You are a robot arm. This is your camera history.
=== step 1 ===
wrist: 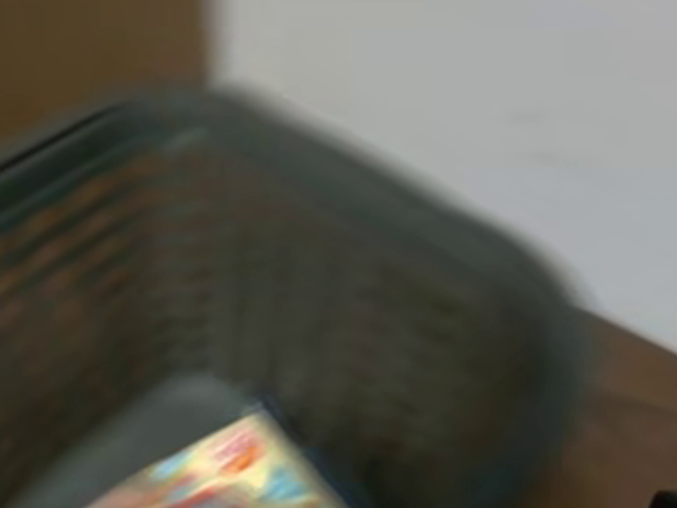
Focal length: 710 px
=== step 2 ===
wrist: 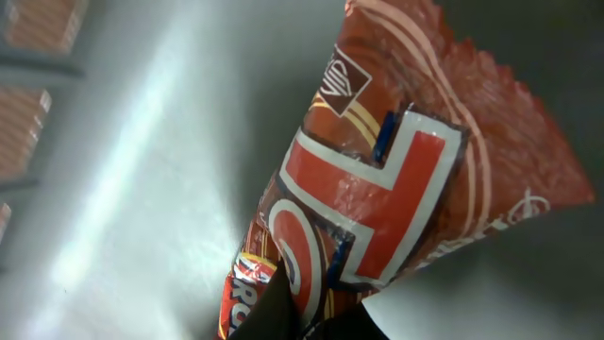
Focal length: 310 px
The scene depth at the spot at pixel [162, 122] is 4.8 in.
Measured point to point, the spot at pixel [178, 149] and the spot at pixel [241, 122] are 1.2 in apart.
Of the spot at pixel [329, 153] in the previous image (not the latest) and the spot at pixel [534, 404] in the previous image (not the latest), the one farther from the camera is the spot at pixel [329, 153] in the previous image (not the latest).
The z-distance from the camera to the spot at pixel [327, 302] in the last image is 2.6 in.
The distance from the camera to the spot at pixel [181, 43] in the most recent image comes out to 4.5 in.
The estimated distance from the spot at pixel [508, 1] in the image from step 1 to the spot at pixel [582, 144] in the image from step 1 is 5.2 in.
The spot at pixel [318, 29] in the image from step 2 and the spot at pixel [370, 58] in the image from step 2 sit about 1.8 in from each other.
